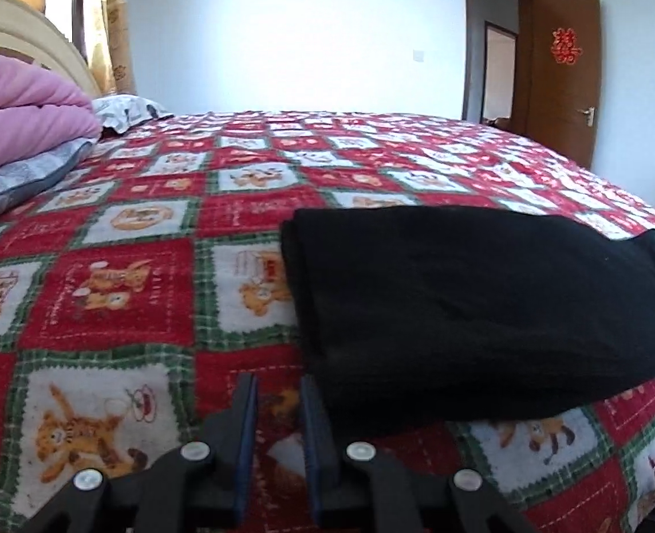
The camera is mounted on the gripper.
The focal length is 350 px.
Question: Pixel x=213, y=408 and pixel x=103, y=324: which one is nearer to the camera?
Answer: pixel x=213, y=408

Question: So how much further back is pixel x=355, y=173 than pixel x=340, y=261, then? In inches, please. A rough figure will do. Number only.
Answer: 8

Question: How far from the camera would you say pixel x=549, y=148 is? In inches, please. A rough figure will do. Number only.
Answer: 95

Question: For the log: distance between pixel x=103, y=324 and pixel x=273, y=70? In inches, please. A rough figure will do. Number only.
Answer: 90

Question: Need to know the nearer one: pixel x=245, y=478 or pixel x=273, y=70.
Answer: pixel x=245, y=478

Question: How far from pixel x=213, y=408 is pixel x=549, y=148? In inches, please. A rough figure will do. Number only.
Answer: 125

